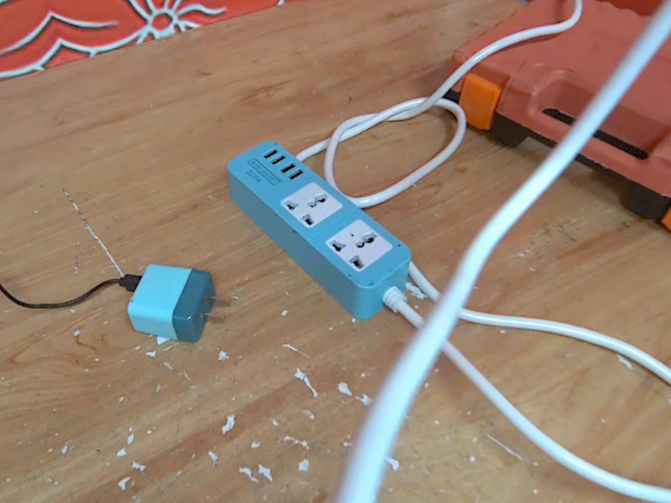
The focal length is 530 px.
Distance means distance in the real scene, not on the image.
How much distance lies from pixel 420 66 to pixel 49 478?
49.6 centimetres

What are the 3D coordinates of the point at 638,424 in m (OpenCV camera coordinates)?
(0.176, 0.096, 0.326)

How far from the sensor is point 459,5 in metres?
0.69

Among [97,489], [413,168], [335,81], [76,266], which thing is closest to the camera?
[97,489]

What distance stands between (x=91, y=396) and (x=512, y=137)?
392mm

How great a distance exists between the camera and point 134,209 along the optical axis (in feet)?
1.37

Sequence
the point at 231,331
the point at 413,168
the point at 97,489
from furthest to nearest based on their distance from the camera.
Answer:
the point at 413,168 → the point at 231,331 → the point at 97,489

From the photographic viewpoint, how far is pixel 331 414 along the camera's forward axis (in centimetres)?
31.6

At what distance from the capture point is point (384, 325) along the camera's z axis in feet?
1.18

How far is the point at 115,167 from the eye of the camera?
1.481 feet

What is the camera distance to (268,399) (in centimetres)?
31.9

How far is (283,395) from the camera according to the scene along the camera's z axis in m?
0.32

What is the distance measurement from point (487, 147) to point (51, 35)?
0.46 metres

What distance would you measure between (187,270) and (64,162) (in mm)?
195

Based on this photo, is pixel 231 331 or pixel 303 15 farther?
pixel 303 15

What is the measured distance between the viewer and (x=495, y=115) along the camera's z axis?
488mm

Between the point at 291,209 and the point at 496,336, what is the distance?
162mm

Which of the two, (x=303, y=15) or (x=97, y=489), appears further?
(x=303, y=15)

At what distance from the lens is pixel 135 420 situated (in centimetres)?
30.4

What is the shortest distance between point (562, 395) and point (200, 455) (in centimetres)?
21.9

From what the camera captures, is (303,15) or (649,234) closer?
(649,234)

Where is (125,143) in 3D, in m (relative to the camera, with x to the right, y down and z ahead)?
(-0.193, -0.092, 0.474)

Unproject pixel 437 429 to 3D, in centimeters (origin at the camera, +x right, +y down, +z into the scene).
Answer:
(5.8, 9.8, 31.4)
